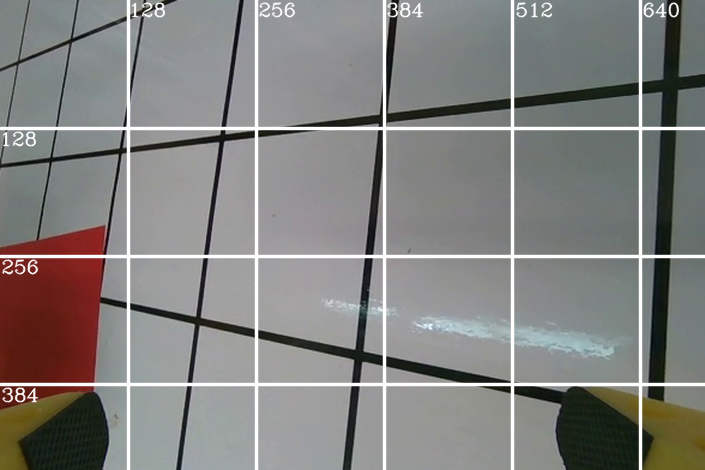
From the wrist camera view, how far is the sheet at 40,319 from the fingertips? 33cm.
